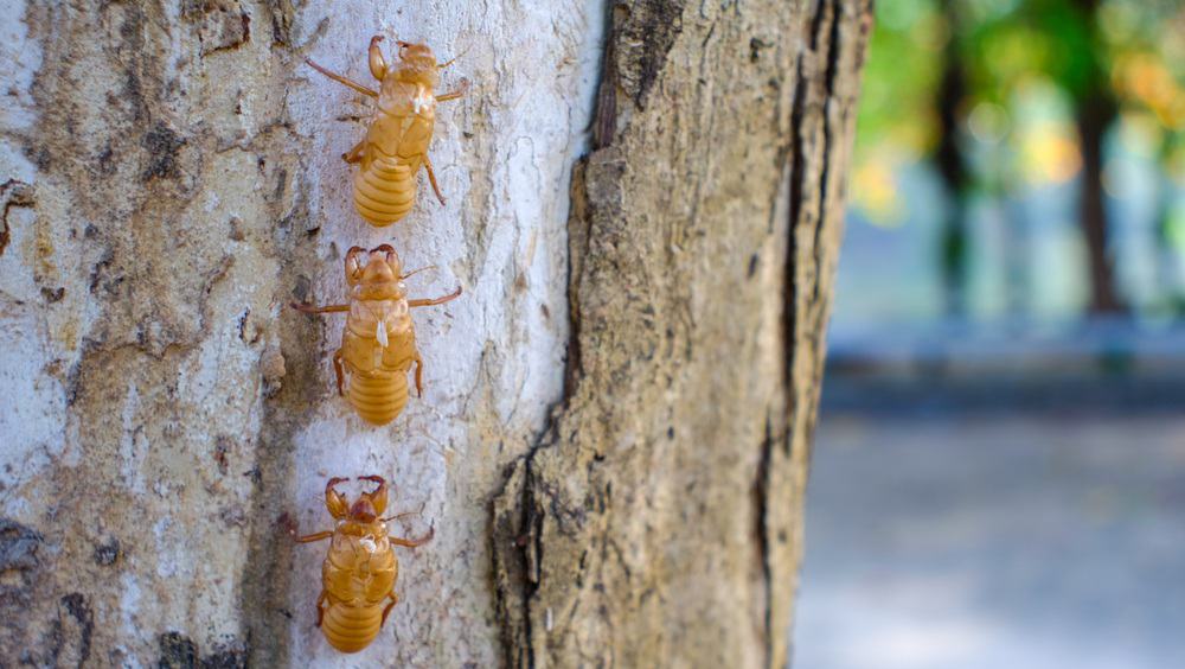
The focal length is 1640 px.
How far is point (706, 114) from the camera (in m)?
0.302
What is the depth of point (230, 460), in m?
0.281
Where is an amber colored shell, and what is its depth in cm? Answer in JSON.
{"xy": [394, 152], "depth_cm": 27.1}
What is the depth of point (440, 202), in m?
0.281
